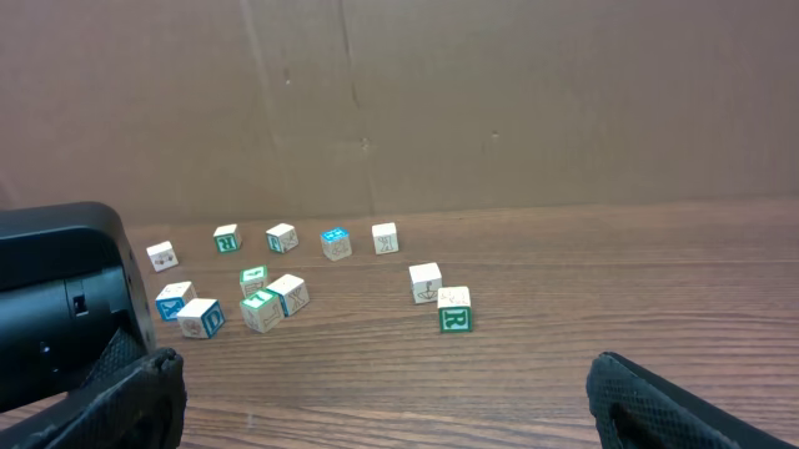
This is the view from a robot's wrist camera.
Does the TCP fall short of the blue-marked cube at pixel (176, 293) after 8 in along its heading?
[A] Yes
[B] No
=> A
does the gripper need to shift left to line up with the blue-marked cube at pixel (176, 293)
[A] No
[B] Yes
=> B
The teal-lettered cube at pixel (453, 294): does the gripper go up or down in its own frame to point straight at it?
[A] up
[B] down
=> B
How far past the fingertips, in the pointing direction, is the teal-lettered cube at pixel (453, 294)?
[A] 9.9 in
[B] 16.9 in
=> A
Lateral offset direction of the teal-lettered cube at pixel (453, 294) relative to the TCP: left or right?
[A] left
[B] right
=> B
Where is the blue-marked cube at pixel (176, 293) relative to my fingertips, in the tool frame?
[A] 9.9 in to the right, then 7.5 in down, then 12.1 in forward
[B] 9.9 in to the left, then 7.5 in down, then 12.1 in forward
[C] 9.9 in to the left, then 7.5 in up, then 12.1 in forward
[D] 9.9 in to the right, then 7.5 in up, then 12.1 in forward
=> B
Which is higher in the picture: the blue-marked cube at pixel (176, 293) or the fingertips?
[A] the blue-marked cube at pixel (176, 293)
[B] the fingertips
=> A
